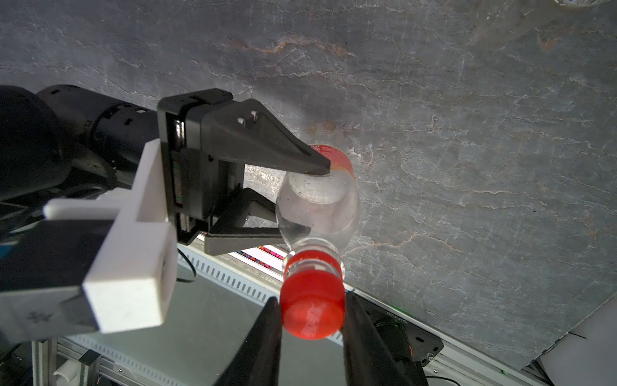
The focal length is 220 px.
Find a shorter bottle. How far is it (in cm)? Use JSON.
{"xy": [309, 272], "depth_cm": 9.4}
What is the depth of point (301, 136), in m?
0.32
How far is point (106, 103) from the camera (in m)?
0.16
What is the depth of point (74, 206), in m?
0.09
